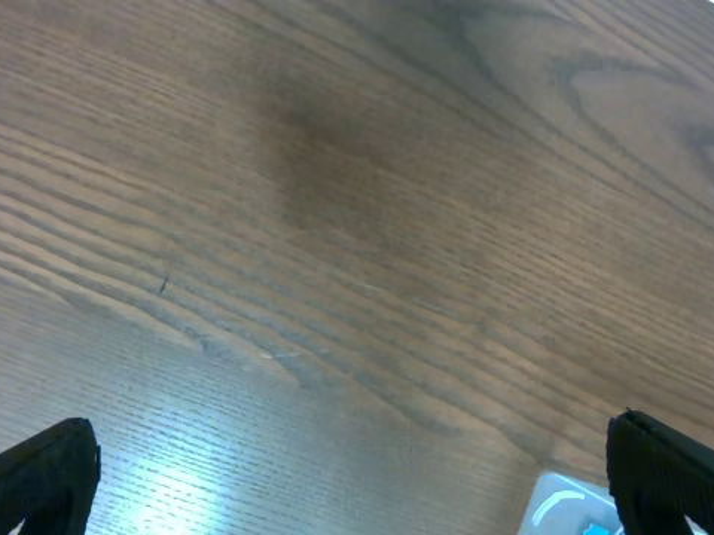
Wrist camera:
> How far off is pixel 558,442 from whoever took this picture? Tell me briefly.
The camera sees pixel 558,442 at a depth of 31.3 centimeters.
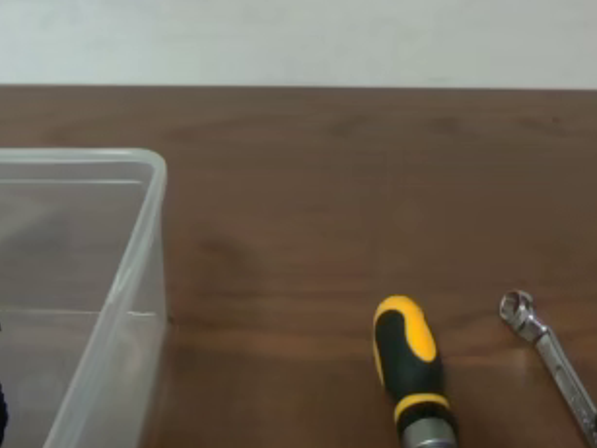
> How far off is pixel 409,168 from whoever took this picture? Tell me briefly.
The camera sees pixel 409,168 at a depth of 47.8 centimeters.
